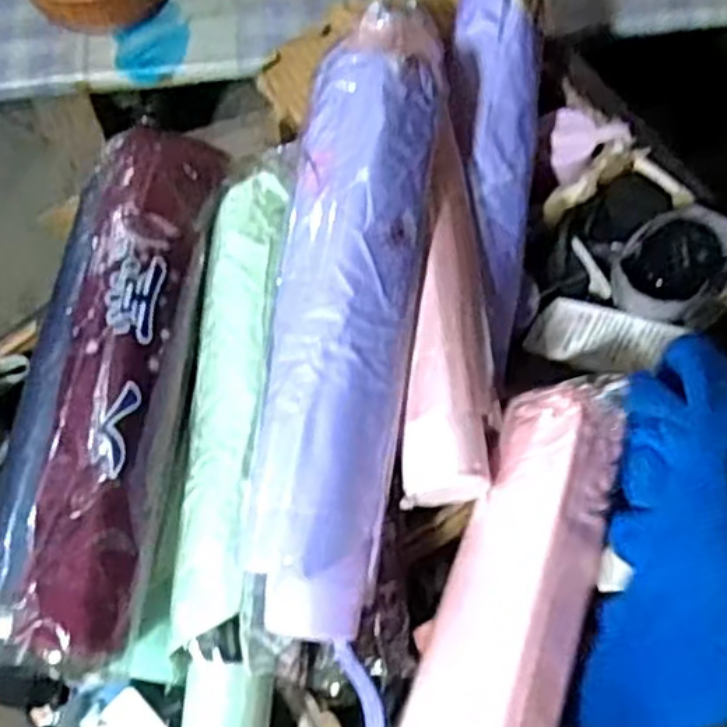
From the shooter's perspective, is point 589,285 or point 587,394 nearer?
point 587,394

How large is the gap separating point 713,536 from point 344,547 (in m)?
0.153

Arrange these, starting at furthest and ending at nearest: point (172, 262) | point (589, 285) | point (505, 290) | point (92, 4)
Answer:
point (92, 4)
point (589, 285)
point (505, 290)
point (172, 262)

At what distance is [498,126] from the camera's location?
47.4 centimetres

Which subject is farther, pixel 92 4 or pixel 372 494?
pixel 92 4

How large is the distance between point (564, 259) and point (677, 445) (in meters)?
0.170

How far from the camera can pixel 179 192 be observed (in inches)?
16.60

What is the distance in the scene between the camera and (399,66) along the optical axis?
40.8 centimetres

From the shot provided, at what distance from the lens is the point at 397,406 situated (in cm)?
39.4

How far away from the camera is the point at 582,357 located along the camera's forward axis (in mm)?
483

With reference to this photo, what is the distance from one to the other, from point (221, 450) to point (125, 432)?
45 mm

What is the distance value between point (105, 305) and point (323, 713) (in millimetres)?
224

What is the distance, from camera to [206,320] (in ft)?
1.377

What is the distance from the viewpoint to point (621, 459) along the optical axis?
0.398 meters

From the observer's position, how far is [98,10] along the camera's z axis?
678 mm

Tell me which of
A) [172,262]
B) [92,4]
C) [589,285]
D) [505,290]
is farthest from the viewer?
[92,4]

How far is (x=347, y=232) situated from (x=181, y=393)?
0.108 meters

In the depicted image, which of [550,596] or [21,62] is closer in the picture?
[550,596]

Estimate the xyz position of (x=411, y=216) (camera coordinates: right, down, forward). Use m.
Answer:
(0.022, -0.068, 0.406)

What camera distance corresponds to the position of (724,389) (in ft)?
1.273

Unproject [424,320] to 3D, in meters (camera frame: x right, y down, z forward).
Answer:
(0.028, -0.020, 0.410)

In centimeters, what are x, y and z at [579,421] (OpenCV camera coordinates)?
(9.5, 2.6, 38.7)

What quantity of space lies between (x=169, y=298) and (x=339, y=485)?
0.121 metres
